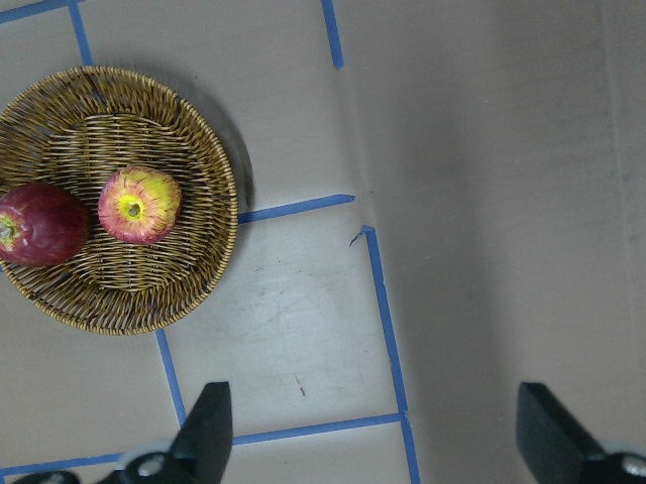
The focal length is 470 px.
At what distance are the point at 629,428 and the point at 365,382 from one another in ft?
0.89

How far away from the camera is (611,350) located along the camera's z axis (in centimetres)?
46.0

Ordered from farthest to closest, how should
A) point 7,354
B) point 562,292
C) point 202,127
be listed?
point 7,354, point 562,292, point 202,127

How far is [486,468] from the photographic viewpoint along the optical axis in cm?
48.6

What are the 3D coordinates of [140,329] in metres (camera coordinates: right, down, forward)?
(-0.180, 0.085, 0.450)

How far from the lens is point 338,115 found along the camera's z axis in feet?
1.45

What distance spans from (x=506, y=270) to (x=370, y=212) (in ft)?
0.47

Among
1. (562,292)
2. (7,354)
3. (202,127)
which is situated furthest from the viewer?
(7,354)

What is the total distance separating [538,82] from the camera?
1.400ft

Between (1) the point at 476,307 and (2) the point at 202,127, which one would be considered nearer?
(2) the point at 202,127

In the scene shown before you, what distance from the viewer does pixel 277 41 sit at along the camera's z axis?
1.423ft

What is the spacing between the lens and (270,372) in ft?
1.59

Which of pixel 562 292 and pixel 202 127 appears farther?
pixel 562 292

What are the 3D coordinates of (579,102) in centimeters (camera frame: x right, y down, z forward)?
(23.2, -12.8, 42.8)

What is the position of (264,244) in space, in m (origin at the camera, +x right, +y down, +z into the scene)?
(-0.062, 0.003, 0.464)

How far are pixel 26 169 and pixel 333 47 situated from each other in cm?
31.6

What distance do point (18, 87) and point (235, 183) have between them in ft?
0.76

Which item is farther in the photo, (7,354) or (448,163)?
(7,354)

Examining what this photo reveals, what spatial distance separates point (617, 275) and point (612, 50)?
20.9cm

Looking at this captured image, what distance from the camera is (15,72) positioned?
452mm

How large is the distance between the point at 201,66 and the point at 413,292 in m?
0.30

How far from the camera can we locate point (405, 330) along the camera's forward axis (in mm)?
469

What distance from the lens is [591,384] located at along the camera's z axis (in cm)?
46.7
